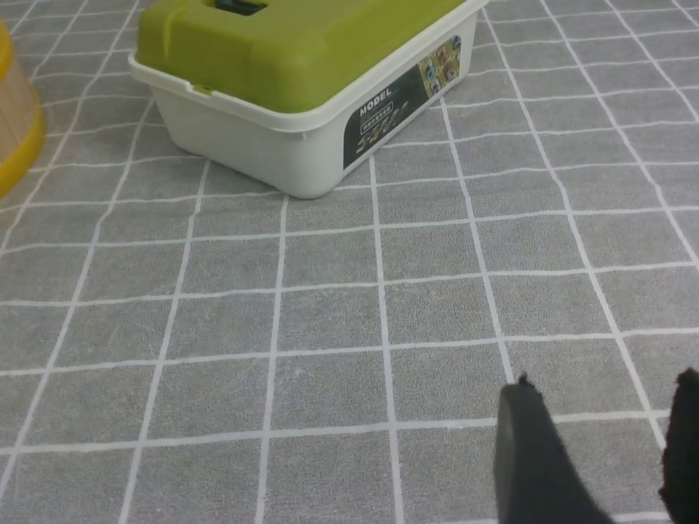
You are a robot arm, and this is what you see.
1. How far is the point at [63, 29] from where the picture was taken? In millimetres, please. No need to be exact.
656 mm.
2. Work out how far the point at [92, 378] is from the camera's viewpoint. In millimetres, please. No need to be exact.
332 mm.
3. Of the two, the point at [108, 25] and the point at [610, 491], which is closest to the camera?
The point at [610, 491].
